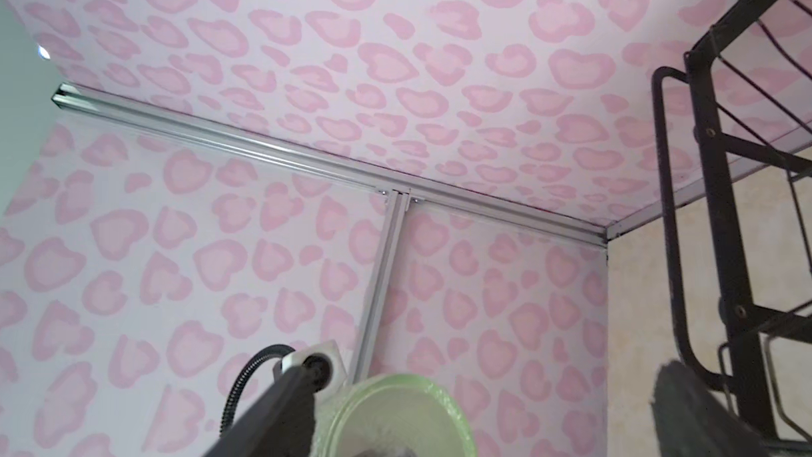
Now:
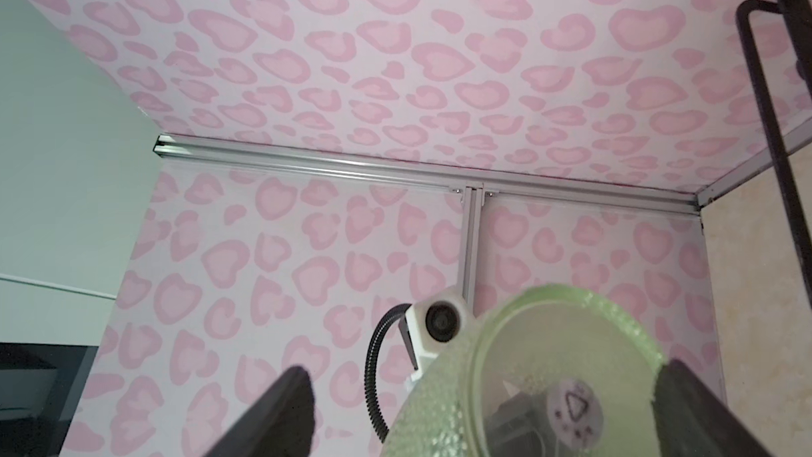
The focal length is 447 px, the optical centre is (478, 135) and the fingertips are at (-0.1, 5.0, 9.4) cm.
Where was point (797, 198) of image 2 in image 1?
[676, 244]
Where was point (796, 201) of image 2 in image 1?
[675, 247]
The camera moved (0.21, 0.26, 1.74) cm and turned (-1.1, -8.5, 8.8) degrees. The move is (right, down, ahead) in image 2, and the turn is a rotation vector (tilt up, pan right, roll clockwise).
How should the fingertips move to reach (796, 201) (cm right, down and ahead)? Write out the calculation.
Match in image 1: (675, 247)
Lens distortion: small, but non-square pixels can throw off triangulation
Depth by eye ≈ 18.2 cm
Right of the camera ≈ 13.0 cm
Down from the camera ≈ 2.5 cm
From the fingertips = (right, down, depth) - fingertips = (13.0, 2.5, 18.2) - (-0.1, 5.0, 9.4) = (13.1, -2.5, 8.8) cm
Between the fingers? no
